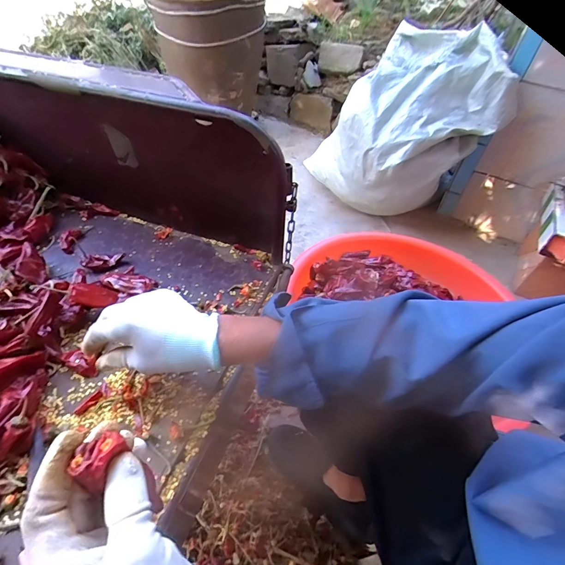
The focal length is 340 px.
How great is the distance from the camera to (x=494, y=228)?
1307 mm

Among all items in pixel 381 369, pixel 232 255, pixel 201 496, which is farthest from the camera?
pixel 201 496

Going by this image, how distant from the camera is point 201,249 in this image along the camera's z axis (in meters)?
0.57

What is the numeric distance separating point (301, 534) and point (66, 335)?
53.8 centimetres

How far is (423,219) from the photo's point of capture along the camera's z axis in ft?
4.57

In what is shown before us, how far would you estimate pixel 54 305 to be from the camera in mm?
422

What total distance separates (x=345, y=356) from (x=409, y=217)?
1189 mm

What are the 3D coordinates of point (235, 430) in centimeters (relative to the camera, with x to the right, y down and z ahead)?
(-10.7, 33.8, 76.9)

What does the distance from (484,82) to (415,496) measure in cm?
104.2

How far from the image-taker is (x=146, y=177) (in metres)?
0.55

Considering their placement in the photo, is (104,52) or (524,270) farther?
(104,52)

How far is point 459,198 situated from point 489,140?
0.27 m

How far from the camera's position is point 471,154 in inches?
44.08

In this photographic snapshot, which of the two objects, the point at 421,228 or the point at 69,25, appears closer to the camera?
the point at 421,228

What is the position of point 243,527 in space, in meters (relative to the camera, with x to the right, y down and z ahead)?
(-0.068, 0.427, 0.589)

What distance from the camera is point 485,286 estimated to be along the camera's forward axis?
2.954 feet

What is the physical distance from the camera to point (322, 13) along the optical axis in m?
2.18

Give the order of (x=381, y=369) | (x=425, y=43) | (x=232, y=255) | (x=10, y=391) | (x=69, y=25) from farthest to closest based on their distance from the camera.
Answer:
(x=69, y=25) > (x=425, y=43) > (x=232, y=255) > (x=10, y=391) > (x=381, y=369)

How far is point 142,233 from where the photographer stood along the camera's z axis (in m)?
0.59

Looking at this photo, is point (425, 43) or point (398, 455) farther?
point (425, 43)

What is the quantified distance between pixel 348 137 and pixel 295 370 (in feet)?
3.51

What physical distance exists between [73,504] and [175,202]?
0.45 meters

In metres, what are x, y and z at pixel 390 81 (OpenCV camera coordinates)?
(0.343, -0.638, 1.069)
